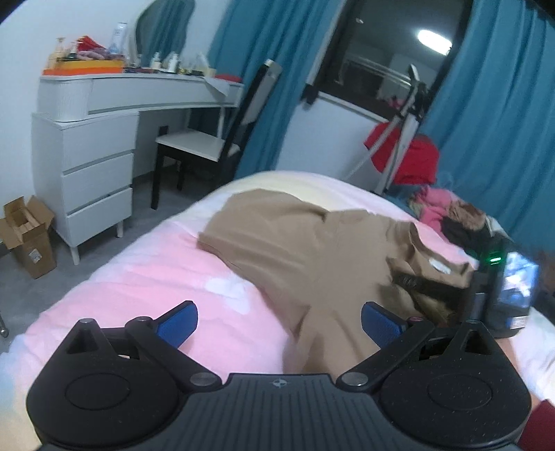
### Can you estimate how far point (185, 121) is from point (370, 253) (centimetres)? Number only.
174.3

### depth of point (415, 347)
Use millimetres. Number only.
71

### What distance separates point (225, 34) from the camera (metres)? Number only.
1.337

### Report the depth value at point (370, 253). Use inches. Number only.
14.5

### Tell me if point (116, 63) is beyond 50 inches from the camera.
no

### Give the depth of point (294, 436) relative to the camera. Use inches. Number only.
1.7

